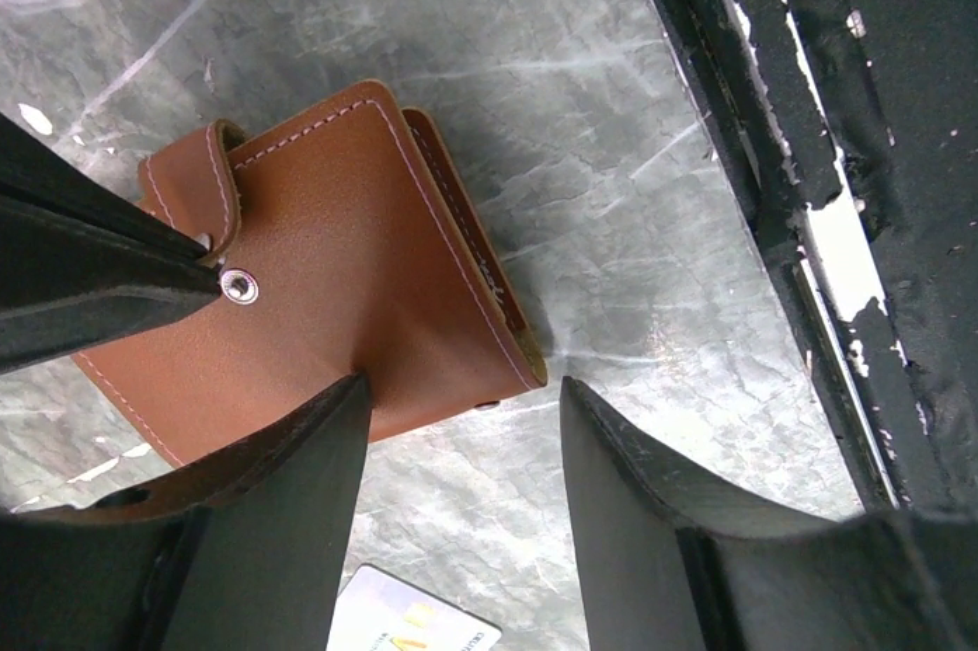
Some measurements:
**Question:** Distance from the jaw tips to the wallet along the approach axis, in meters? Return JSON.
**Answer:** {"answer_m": 0.017}

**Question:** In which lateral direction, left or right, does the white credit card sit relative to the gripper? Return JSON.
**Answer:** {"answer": "left"}

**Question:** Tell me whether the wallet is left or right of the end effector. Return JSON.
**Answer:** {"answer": "left"}

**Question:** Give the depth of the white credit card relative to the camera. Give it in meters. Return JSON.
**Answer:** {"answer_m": 0.207}

